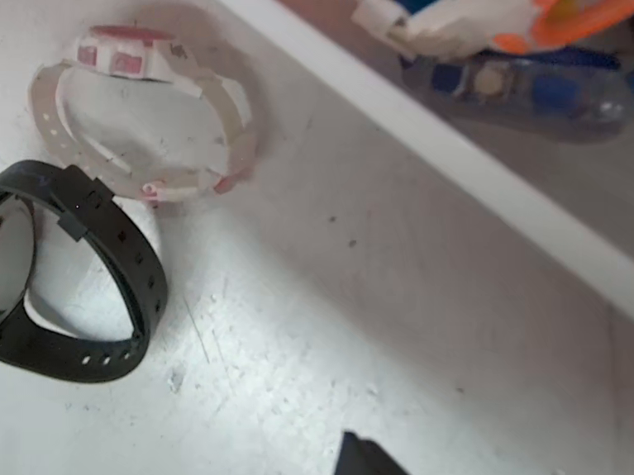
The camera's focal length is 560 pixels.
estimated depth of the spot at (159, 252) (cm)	17.6
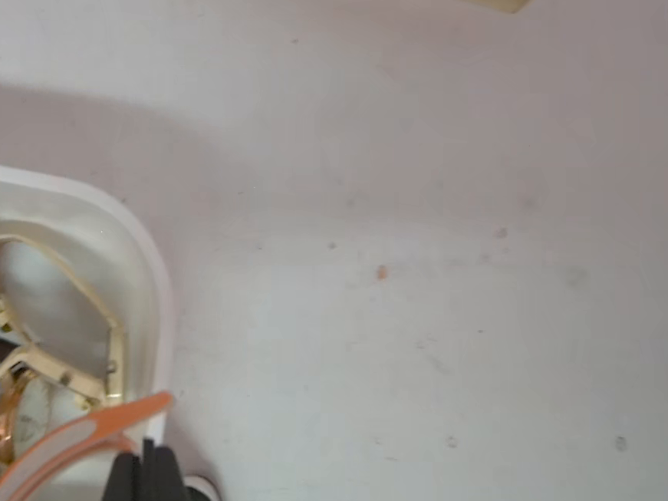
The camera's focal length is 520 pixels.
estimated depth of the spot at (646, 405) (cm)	31.8
